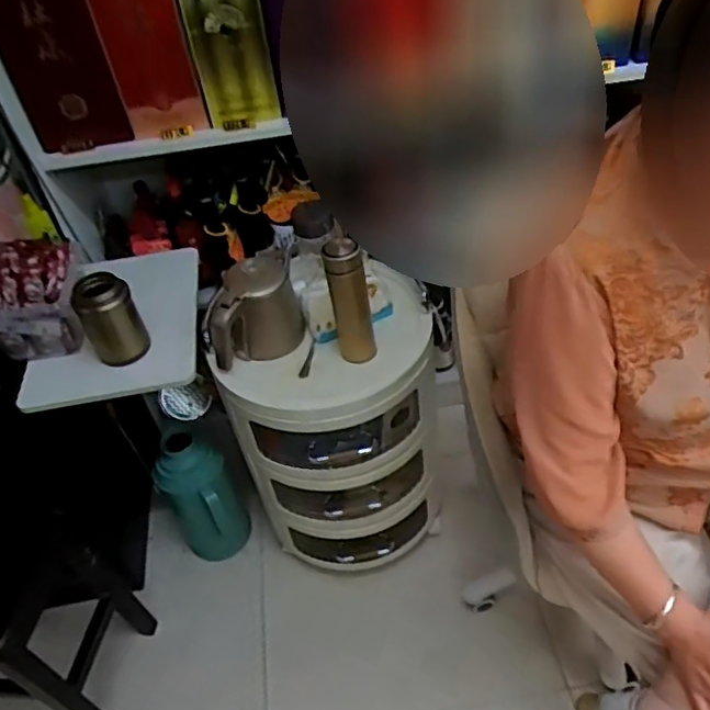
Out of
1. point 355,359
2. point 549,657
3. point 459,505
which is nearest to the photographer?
point 355,359

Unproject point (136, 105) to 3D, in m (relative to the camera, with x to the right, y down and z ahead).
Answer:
(-0.391, -0.446, 1.182)

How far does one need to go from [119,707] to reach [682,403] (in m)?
1.26

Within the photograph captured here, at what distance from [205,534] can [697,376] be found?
111.8cm

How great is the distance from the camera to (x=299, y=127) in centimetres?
126.0

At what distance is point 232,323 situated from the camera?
1.09 metres

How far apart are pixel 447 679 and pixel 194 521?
24.99 inches

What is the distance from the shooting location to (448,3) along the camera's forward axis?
1167mm

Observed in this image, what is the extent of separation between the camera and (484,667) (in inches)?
52.11

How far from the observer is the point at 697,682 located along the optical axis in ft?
2.43

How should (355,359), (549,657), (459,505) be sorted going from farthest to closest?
(459,505)
(549,657)
(355,359)

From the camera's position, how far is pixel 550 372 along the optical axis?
713mm

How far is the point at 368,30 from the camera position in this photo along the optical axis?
1.19 meters

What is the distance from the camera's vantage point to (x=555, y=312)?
0.67m

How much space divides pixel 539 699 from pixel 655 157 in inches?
44.89

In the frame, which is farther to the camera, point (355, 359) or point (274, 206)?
point (274, 206)

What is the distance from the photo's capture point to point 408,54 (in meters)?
1.22

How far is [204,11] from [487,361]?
28.84 inches

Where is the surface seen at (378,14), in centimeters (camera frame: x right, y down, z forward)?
(4.2, -61.0, 117.6)

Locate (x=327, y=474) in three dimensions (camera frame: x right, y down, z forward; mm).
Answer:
(-51, 222, 1204)

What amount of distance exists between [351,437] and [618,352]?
0.53m

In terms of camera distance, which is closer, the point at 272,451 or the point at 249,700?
the point at 272,451
